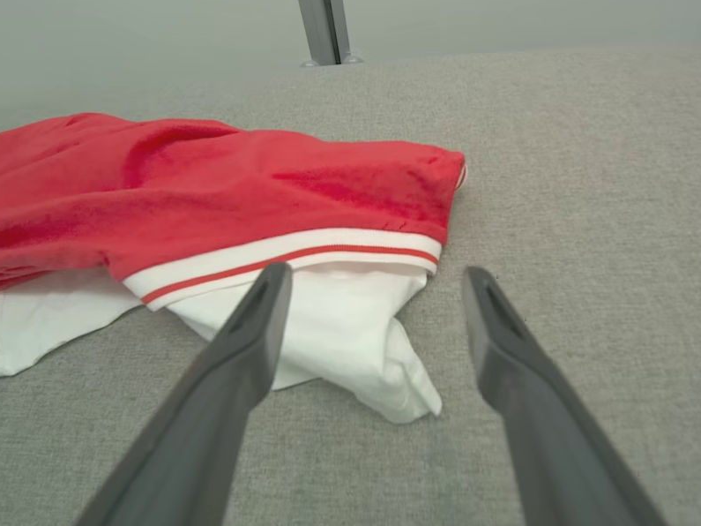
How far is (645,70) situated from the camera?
32.0cm

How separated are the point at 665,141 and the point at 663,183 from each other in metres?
0.043

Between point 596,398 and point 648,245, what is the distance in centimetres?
9.2

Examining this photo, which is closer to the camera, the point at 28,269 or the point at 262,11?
the point at 28,269

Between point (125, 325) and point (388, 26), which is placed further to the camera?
point (388, 26)

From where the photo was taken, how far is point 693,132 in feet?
0.847

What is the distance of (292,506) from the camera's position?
0.162 m

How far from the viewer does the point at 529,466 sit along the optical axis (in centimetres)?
6.8

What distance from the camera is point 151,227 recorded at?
0.204 m

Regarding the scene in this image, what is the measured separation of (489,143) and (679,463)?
20.0 cm

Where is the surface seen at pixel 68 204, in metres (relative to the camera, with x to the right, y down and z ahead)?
(-0.138, -0.029, 0.218)

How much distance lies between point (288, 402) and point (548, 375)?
132mm

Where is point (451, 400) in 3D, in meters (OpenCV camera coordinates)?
(0.042, 0.056, 0.176)

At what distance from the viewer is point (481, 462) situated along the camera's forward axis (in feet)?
0.527

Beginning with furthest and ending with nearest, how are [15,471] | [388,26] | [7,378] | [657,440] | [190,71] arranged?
1. [190,71]
2. [388,26]
3. [7,378]
4. [15,471]
5. [657,440]

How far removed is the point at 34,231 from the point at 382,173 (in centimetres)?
17.7

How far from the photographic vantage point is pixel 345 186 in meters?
0.206

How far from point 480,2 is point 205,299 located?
603 mm

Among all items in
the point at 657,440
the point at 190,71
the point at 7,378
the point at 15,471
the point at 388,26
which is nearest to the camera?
the point at 657,440

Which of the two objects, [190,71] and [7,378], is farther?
[190,71]

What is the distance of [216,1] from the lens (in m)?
0.624

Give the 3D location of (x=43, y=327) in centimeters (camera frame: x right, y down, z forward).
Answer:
(-15.3, 3.2, 22.4)

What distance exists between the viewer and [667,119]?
27.0 cm
